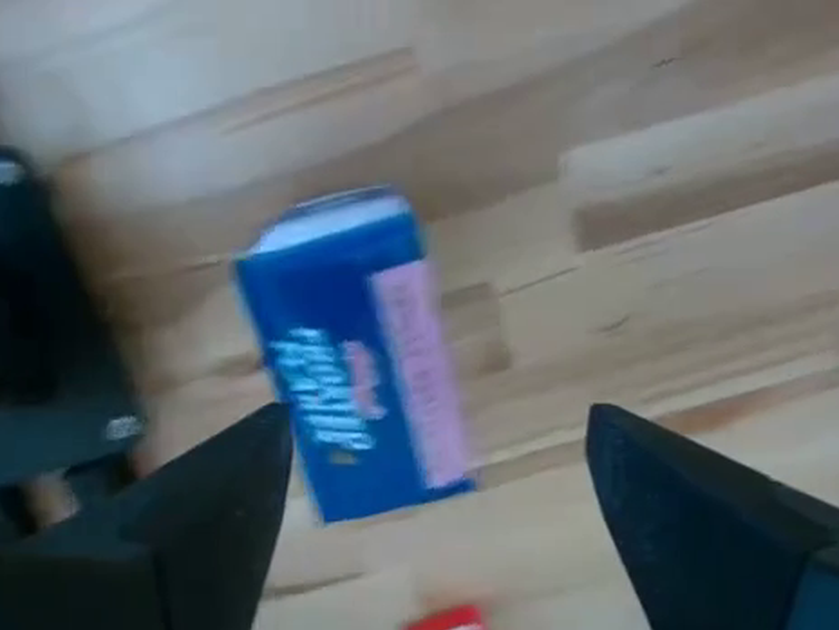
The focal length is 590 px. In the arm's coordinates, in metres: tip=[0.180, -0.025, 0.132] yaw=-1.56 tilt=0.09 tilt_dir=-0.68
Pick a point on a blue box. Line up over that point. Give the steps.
Blue box: at (353, 353)
Where the gripper would land: (430, 377)
Gap right in the image ≈ -0.018 m
Gap up in the image ≈ 0.006 m
Image right, in the arm's axes = (cos(yaw), sin(yaw)) = (cos(-1.56), sin(-1.56)) = (0.011, -1.000)
Image up, in the arm's axes = (-sin(yaw), cos(yaw)) = (1.000, 0.011)
Move = gap right · image right + gap up · image up = -0.018 · (0.011, -1.000) + 0.006 · (1.000, 0.011) = (0.006, 0.018) m
Goal = tip + move = (0.180, -0.025) + (0.006, 0.018) = (0.186, -0.007) m
Length of the move = √(0.006² + 0.018²) = 0.019 m
Lined up before the move (within 0.02 m)? 0.019 < 0.02, so yes
